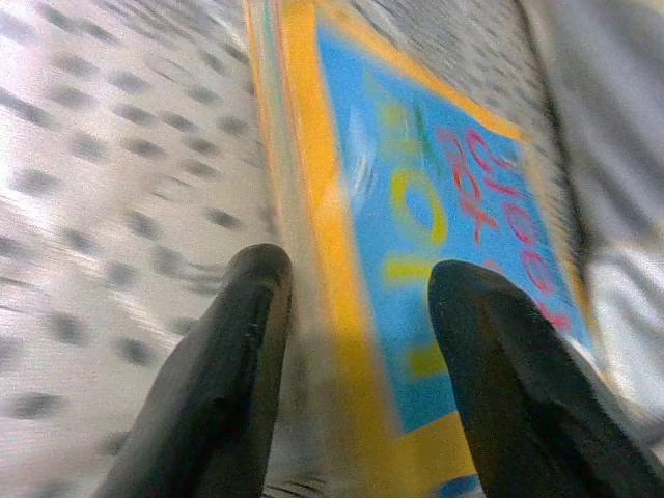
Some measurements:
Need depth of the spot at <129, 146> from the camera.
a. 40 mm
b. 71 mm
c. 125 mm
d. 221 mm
c
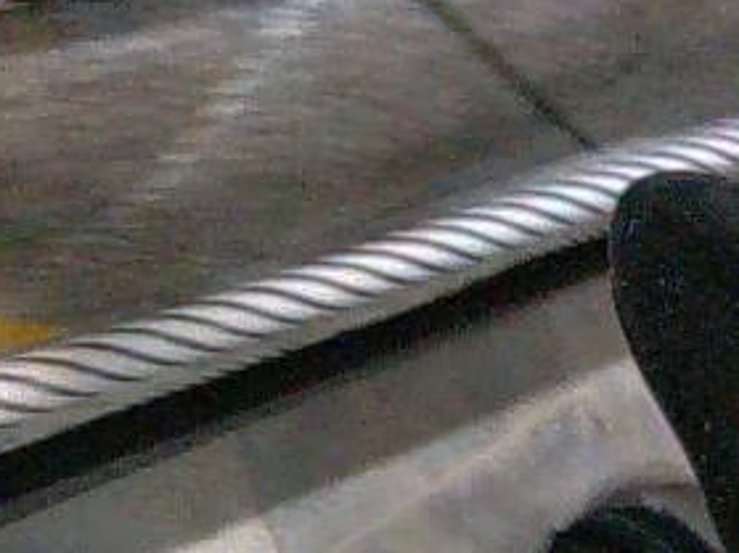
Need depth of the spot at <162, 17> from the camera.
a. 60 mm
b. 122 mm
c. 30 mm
b
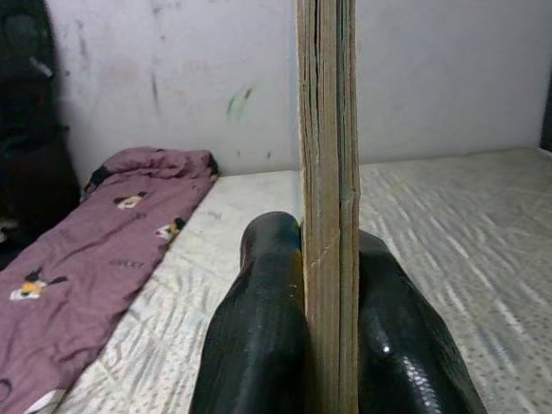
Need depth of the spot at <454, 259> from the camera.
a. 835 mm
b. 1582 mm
a
